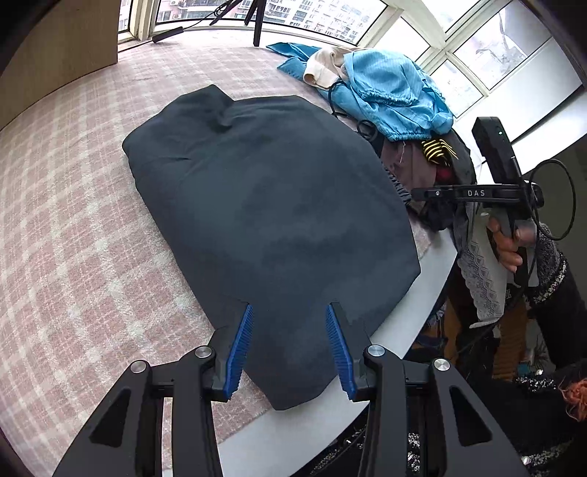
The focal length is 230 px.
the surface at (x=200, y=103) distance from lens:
20.0 cm
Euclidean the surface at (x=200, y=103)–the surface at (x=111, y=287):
20.7 cm
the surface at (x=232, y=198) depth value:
19.0 cm
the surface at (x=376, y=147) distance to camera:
35.1 cm
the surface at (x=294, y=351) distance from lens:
17.3 cm
